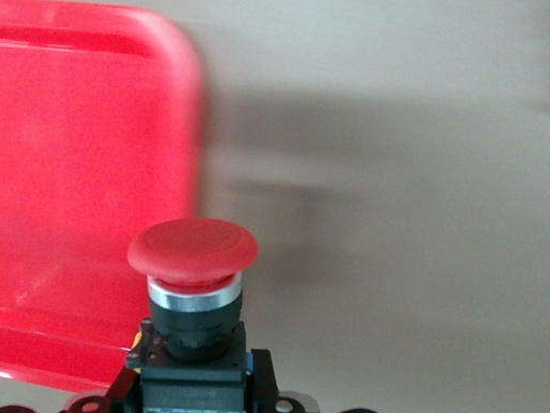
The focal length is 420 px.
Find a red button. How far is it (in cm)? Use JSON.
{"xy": [192, 250], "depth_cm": 12.6}
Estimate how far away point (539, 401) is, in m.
0.281
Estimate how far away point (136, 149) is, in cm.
26.5
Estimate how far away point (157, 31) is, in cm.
22.9
